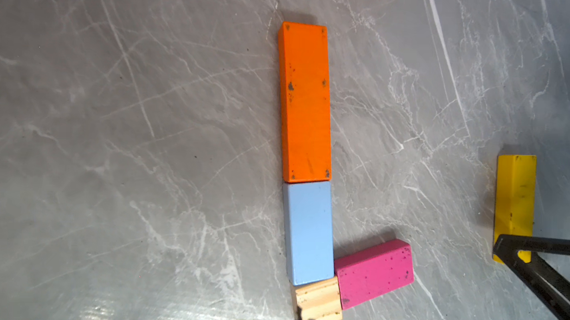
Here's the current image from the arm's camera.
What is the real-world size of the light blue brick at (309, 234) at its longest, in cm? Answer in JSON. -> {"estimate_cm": 6.0}
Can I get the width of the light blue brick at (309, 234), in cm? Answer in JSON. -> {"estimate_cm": 3.0}
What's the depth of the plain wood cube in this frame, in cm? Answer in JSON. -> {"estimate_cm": 17.5}
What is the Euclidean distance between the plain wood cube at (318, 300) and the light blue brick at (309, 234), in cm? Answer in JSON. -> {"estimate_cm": 4.2}
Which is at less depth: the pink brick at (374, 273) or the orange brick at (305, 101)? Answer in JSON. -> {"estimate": "orange brick"}
